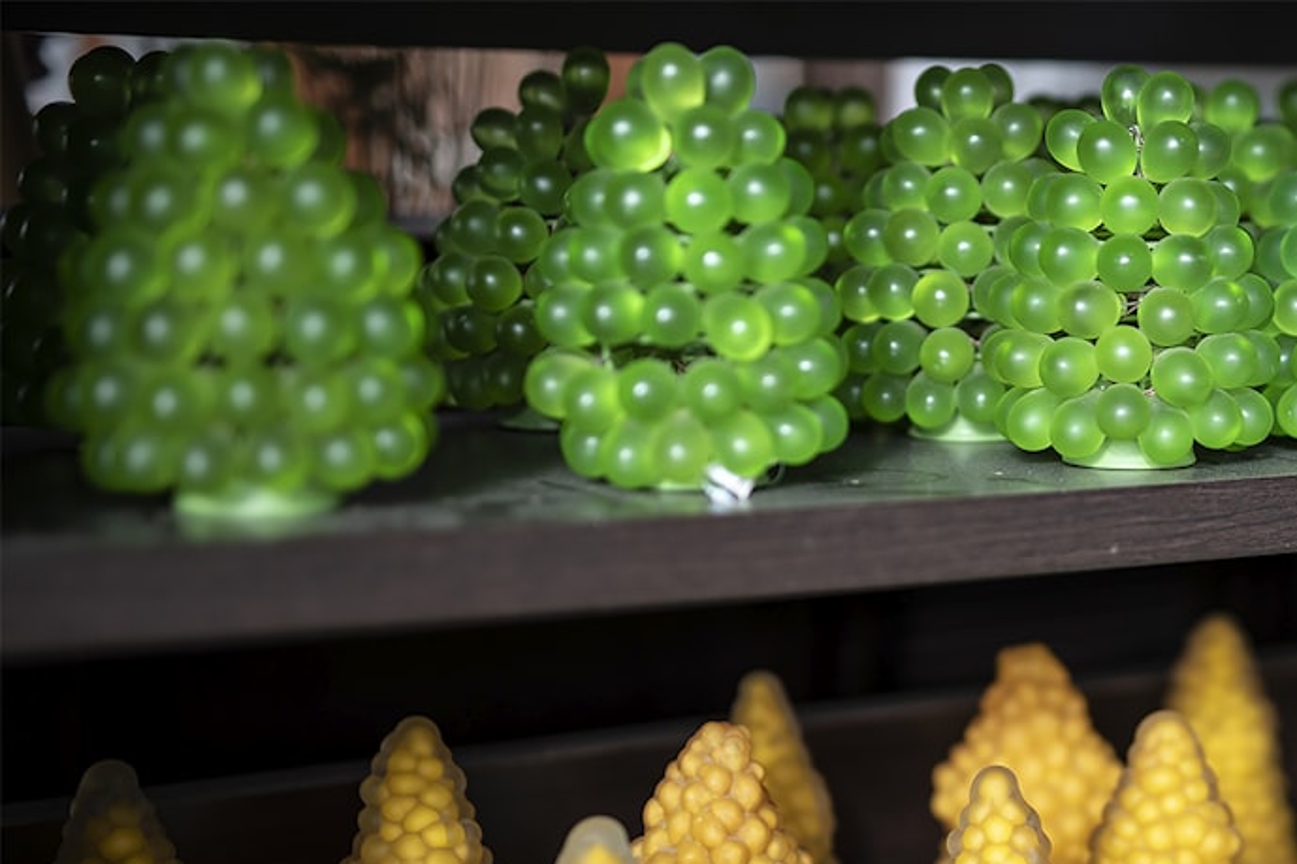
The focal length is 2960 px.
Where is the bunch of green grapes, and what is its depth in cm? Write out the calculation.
Location: (240, 302)
Opposite edges: (198, 42), (277, 516)
Apparent size = √((277 − 198)² + (516 − 42)²) = 481 px
Actual size ≈ 13.1 cm
Distance from the camera = focal length × actual size / apparent size = 2960 × 13.1 / 481 = 80.6 cm
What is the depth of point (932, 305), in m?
0.972
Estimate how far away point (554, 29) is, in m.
1.049
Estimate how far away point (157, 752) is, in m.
1.084
